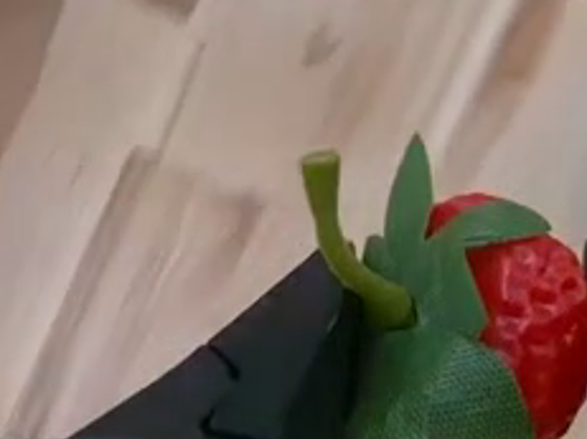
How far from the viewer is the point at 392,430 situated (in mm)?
85

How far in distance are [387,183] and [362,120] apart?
22 mm

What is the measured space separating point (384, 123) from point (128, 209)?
8.2 centimetres

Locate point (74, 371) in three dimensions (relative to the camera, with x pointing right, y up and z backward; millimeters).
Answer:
(-66, -46, -269)

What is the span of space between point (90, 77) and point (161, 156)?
0.031m

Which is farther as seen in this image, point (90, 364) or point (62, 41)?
point (90, 364)

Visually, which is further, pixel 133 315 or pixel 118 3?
pixel 133 315

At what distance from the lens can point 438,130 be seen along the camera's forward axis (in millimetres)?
257

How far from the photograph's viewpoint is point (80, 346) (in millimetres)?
267

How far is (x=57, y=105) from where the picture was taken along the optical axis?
248 millimetres

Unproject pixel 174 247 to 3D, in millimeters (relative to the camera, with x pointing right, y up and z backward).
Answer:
(-35, -8, -261)

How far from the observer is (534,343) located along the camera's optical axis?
0.282 ft

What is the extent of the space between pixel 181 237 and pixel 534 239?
0.179 m

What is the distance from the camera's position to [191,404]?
6.7cm

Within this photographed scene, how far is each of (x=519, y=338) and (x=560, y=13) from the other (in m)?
0.192

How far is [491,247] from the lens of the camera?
3.62 inches

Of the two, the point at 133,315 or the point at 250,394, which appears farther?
the point at 133,315

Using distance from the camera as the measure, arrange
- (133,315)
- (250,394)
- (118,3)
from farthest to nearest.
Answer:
(133,315), (118,3), (250,394)

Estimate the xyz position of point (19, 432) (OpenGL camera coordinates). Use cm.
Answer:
(-8.2, -6.4, -27.3)

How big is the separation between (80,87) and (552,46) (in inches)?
5.72

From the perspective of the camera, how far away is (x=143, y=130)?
252 millimetres

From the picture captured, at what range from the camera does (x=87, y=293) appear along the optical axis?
0.862 ft

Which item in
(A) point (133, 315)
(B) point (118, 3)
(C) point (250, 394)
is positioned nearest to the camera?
(C) point (250, 394)
